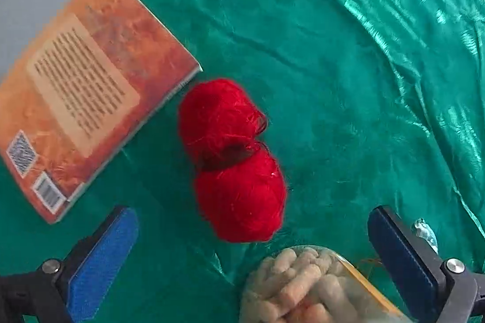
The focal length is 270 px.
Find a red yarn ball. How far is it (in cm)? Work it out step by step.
Pixel: (241, 199)
Edge pixels: (208, 220), (283, 178)
Apparent size = √((283 − 208)² + (220 − 178)²) = 86 px
True size ≈ 5.9 cm
Depth = focal length × true size / apparent size = 270 × 5.9 / 86 = 18.5 cm
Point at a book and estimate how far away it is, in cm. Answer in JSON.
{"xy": [104, 65], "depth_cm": 20.7}
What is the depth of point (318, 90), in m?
0.23
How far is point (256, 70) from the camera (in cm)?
23.2
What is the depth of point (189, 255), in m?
0.22
